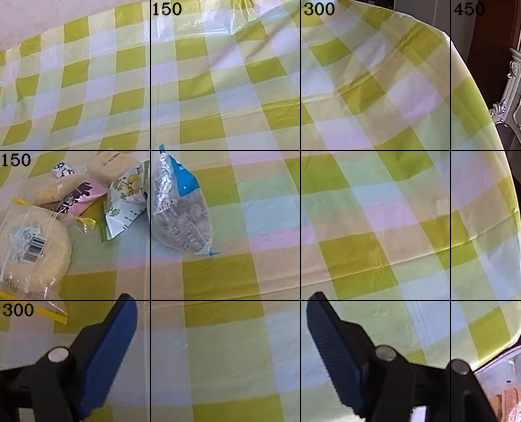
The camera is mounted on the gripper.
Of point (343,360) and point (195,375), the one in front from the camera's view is point (343,360).
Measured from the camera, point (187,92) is 40.0 cm away.
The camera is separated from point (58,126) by 36.4 cm.
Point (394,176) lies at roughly 28.6 cm from the camera.
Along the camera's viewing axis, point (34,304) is 15.5 cm out.
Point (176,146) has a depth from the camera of 32.1 cm.
